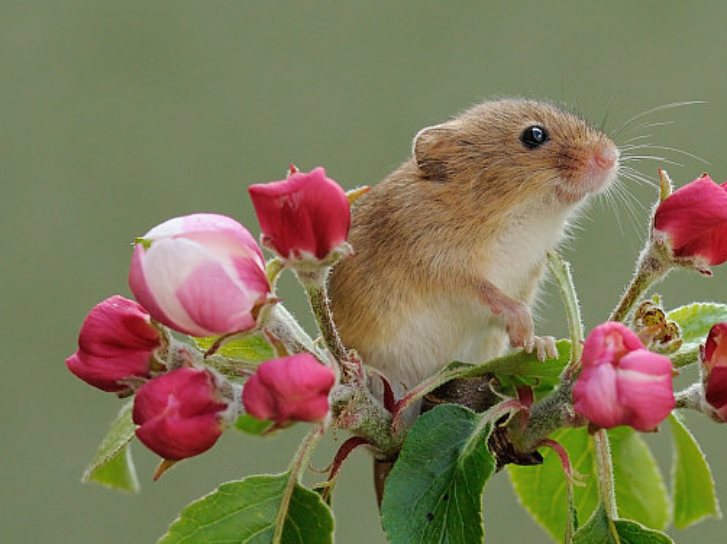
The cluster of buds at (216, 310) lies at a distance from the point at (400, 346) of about seven centimetres.
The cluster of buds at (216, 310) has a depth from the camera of twenty-seven centimetres.
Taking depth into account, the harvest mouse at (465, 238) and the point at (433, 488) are six centimetres apart.
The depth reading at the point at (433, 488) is twenty-nine centimetres.
